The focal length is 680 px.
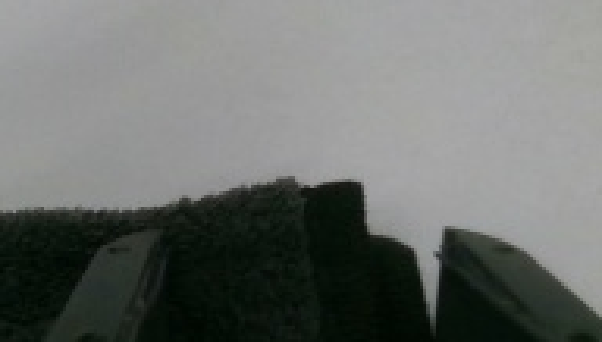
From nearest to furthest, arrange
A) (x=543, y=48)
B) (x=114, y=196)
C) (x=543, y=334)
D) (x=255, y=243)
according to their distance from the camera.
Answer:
(x=543, y=334) → (x=255, y=243) → (x=114, y=196) → (x=543, y=48)

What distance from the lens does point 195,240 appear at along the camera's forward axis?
0.098 meters

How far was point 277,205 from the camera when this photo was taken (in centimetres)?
10.1

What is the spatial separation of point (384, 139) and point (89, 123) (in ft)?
0.201

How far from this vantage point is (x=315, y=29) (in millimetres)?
156

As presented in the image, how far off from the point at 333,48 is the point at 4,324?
9.2 cm

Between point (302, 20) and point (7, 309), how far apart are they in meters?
0.093

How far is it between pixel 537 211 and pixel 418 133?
1.10 inches

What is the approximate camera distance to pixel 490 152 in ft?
0.471

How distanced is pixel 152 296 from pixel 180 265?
1.6 centimetres

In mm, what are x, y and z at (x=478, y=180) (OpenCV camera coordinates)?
(35, 2, 140)

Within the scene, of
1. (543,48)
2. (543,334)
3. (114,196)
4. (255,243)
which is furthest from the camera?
(543,48)

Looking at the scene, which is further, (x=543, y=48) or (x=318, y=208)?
(x=543, y=48)

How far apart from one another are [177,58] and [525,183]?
7.7cm

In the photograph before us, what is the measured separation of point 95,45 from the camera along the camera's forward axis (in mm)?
150

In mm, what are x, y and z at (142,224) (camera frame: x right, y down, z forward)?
(-24, 8, 99)

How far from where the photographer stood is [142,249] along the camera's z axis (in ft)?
0.289

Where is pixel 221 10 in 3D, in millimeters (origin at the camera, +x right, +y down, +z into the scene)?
(-18, -36, 157)

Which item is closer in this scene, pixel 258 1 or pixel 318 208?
pixel 318 208

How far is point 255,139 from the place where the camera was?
0.142 metres

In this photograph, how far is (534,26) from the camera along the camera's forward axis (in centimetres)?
15.9

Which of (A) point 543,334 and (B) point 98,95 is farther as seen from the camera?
(B) point 98,95

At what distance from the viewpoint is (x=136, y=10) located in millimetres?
155
